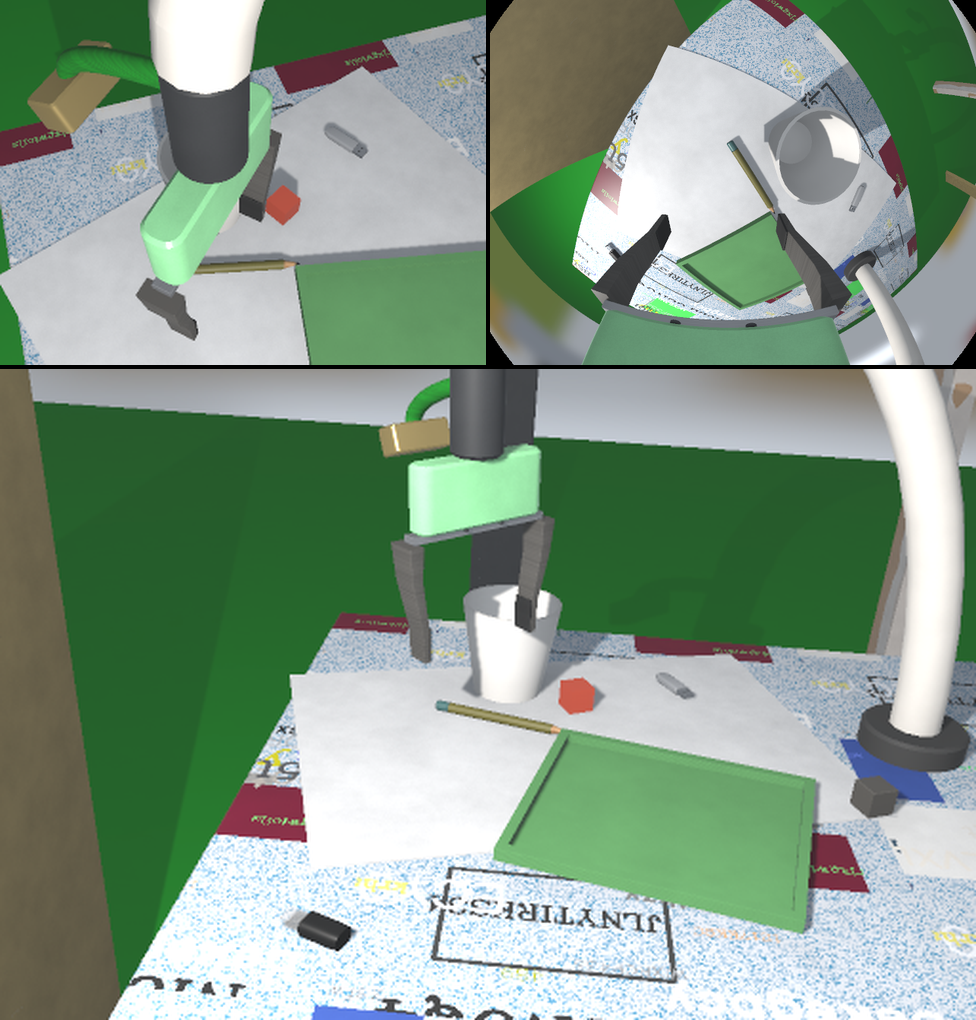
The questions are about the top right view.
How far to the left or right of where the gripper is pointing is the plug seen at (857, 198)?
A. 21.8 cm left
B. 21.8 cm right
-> B
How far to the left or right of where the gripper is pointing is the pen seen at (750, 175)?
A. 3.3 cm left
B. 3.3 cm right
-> B
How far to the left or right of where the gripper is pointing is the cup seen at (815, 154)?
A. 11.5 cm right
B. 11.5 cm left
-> A
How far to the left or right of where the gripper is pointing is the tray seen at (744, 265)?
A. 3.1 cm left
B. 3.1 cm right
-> B
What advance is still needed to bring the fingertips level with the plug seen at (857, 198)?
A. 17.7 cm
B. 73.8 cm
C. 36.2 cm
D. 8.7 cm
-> D
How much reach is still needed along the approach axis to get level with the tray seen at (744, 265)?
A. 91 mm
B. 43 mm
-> A
